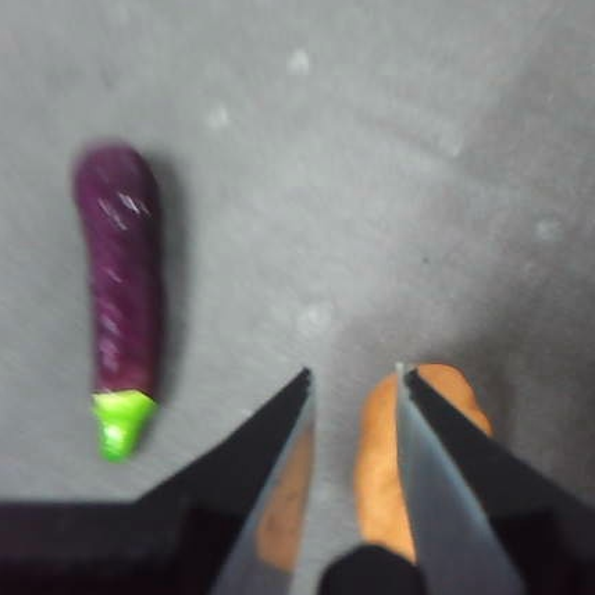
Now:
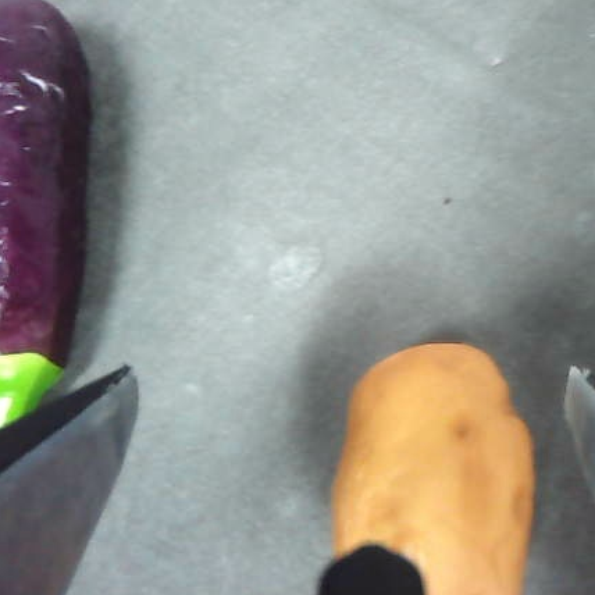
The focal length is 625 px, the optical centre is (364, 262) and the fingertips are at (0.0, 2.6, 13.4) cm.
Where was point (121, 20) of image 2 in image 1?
[177, 146]
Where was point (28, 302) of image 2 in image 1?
[133, 356]
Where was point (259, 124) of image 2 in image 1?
[281, 216]
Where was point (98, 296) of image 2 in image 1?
[172, 349]
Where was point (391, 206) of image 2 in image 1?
[384, 268]
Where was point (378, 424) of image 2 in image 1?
[382, 425]
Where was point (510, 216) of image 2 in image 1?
[474, 269]
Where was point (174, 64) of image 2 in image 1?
[217, 176]
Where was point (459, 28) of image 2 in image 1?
[425, 131]
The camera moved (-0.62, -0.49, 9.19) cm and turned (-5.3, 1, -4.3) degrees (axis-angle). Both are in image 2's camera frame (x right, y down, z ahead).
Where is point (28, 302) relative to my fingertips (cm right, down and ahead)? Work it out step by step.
Same point in image 1: (133, 356)
Lens distortion: small
Corrected for the turn = (133, 356) rotated by (5.3, -1, 4.3) degrees = (118, 280)
Disparity in x = 118 - 28 = 90 px
Pixels from centre = 118 - 364 = -246 px
Depth = (focal length * move right - pixels from centre * move ahead) / disparity = (625 * (-0.62) - (-246) * 9.19) / 90 = (-387.5 - (-2260.74)) / 90 = 1873.24 / 90 = 20.8 cm
Right of the camera = (x - centre x) * depth / focal length = (28 - 364) * 20.8 / 625 = -11.2 cm
Down from the camera = (y - centre y) * depth / focal length = (302 - 262) * 20.8 / 625 = 1.3 cm
Offset = (right, down, depth) - fingertips = (-11.2, 1.3, 20.8) - (0.0, 2.6, 13.4) = (-11.2, -1.3, 7.4) cm
Would the fingertips close on that exact spot? no
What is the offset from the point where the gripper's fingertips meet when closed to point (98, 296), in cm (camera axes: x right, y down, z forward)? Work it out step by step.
Same point in image 1: (172, 349)
Lens distortion: small
Corrected for the turn = (172, 349) rotated by (5.3, -1, 4.3) degrees = (158, 276)
Disparity in x = 158 - 98 = 60 px
Pixels from centre = 158 - 364 = -206 px
Depth = (focal length * move right - pixels from centre * move ahead) / disparity = (625 * (-0.62) - (-206) * 9.19) / 60 = (-387.5 - (-1893.14)) / 60 = 1505.64 / 60 = 25.1 cm
Right of the camera = (x - centre x) * depth / focal length = (98 - 364) * 25.1 / 625 = -10.7 cm
Down from the camera = (y - centre y) * depth / focal length = (296 - 262) * 25.1 / 625 = 1.4 cm
Offset = (right, down, depth) - fingertips = (-10.7, 1.4, 25.1) - (0.0, 2.6, 13.4) = (-10.7, -1.2, 11.7) cm
Would the fingertips close on that exact spot? no
